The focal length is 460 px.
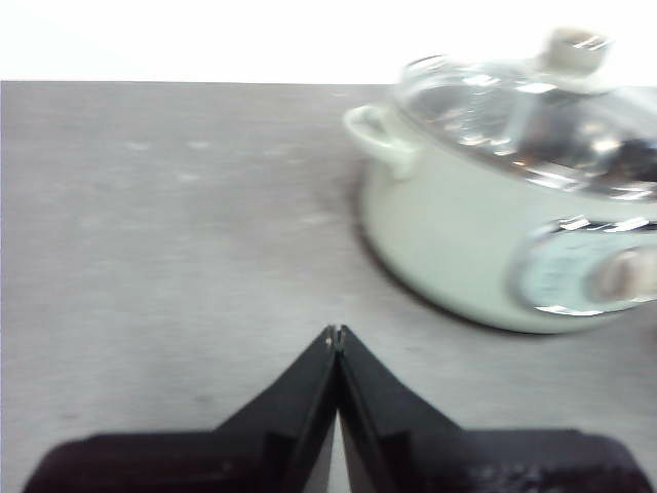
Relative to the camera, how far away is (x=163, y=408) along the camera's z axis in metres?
0.280

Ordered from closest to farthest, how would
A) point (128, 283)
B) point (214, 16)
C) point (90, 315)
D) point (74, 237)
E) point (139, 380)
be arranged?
1. point (139, 380)
2. point (90, 315)
3. point (128, 283)
4. point (74, 237)
5. point (214, 16)

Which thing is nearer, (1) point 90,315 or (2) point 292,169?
(1) point 90,315

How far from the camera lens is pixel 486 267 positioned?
1.017 ft

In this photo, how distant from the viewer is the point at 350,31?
0.704 meters

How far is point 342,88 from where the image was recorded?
0.731 m

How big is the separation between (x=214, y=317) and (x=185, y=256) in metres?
0.074

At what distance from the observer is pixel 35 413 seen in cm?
26.7

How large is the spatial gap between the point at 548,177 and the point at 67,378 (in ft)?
1.019

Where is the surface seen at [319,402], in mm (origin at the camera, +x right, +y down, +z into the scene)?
(-3, 31, 94)

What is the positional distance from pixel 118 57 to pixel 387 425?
2.282 ft

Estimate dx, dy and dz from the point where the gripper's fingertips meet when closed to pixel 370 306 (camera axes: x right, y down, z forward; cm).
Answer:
(2.7, 2.0, 23.6)

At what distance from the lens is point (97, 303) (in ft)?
1.099

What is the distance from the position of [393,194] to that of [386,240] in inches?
1.60

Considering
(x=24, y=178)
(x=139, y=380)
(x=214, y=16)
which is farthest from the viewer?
(x=214, y=16)

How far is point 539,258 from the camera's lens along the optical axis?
0.938 ft

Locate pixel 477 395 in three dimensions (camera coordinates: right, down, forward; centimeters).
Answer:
(9.6, 10.1, 31.7)

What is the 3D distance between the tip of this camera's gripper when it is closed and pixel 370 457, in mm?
55

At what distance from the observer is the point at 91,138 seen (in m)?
0.513

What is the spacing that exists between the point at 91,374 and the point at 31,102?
0.432 metres

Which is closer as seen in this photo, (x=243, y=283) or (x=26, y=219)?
(x=243, y=283)

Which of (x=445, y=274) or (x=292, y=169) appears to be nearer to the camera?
(x=445, y=274)

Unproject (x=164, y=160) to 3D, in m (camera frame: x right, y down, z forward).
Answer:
(-0.182, -0.092, 0.497)

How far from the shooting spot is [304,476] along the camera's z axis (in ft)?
0.266

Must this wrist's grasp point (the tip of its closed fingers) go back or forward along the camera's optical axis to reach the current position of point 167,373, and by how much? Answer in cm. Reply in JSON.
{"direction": "forward", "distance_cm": 16.6}

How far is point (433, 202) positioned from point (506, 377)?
0.135 m

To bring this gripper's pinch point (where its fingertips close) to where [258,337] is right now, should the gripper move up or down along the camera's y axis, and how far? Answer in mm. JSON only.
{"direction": "down", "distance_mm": 37}
